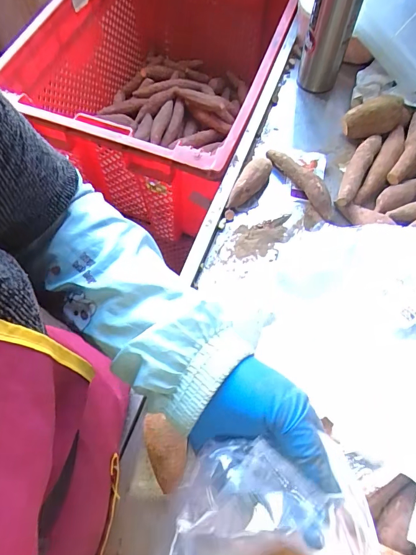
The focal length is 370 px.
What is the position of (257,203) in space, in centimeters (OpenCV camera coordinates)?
(8.1, -11.9, 60.6)

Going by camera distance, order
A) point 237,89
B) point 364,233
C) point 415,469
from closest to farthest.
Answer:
point 415,469, point 364,233, point 237,89

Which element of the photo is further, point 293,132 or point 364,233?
point 293,132

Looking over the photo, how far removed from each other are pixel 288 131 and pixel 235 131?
0.105m

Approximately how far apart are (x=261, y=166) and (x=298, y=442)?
1.550ft

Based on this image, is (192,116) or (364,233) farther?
(192,116)

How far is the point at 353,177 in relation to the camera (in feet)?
1.966

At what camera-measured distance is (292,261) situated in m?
0.536

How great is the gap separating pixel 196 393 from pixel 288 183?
0.484 m

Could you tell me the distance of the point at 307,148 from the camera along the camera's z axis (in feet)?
2.208

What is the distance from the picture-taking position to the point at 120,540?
0.398m

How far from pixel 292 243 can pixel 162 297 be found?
35.1 cm

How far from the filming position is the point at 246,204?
0.600 meters

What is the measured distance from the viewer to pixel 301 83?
810 mm

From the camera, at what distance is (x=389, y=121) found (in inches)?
25.62

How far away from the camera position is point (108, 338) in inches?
10.03

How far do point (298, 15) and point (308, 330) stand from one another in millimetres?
876

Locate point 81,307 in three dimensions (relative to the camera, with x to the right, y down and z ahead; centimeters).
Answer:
(-9.0, 2.1, 26.5)

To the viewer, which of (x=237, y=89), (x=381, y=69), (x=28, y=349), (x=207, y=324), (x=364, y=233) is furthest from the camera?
(x=237, y=89)

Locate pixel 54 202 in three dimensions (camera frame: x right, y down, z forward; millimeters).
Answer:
(-104, -51, 254)

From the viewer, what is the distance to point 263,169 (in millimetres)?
598

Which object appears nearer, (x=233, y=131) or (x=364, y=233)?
(x=364, y=233)

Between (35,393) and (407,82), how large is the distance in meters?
0.819
